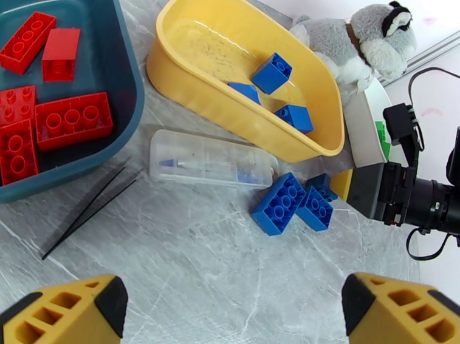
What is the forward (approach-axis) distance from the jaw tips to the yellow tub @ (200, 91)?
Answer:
6 inches.
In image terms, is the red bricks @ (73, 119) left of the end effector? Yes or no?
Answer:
Yes.
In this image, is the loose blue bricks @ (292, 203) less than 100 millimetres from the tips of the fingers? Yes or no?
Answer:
No.
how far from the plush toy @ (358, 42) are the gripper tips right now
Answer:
14 inches.
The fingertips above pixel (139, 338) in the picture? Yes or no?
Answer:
Yes.
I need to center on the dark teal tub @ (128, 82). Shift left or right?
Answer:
Left.
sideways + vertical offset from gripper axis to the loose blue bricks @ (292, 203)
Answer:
Right 2 inches, then down 3 inches.
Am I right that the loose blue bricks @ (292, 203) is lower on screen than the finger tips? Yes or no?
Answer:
No.
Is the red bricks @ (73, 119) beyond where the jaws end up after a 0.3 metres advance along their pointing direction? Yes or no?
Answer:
No.
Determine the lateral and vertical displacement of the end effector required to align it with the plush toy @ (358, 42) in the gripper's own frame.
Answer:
Right 7 inches, then up 4 inches.
